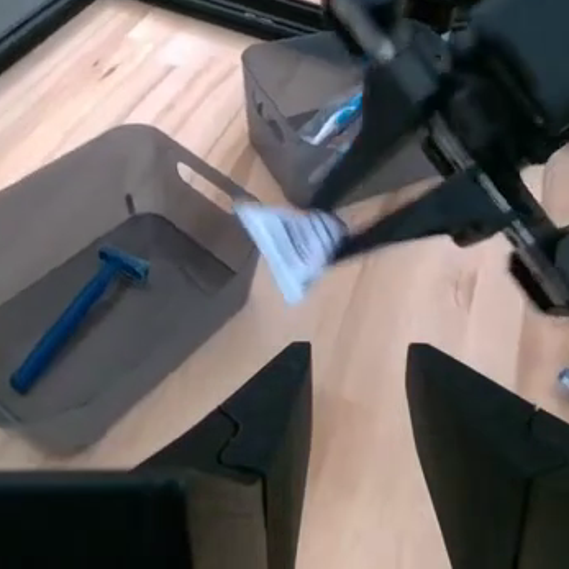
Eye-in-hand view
[INFO] depth reading for the blue razor at column 77, row 318: 14 inches.
[INFO] the blue razor at column 77, row 318 sideways distance from gripper: 7 inches left.
